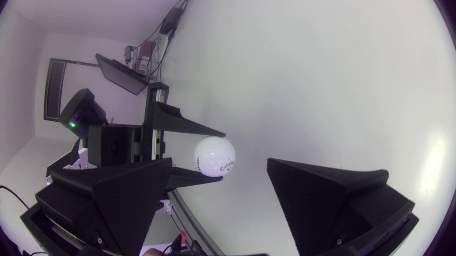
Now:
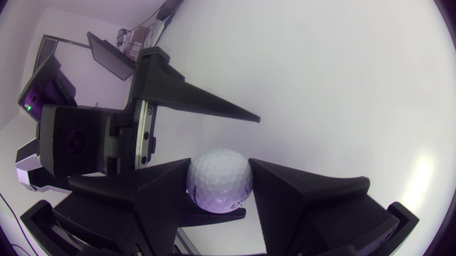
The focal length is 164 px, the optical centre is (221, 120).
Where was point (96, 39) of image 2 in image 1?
[105, 60]
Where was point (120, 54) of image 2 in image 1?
[130, 71]
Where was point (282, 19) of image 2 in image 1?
[269, 27]
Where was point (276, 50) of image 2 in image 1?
[266, 57]
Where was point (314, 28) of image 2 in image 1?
[297, 32]
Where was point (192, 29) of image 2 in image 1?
[194, 42]
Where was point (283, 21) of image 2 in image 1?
[270, 28]
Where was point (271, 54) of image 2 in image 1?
[262, 61]
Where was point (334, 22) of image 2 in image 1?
[314, 23]
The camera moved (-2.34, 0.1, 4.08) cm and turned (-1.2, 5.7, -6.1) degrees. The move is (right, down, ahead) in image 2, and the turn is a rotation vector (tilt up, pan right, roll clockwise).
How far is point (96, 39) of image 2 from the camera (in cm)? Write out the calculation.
Match in image 1: (105, 60)
Lens distortion: too large to triangulate
Estimated depth ≈ 57.8 cm
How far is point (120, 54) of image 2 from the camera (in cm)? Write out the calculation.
Match in image 1: (130, 71)
Lens distortion: too large to triangulate
Estimated depth ≈ 68.9 cm
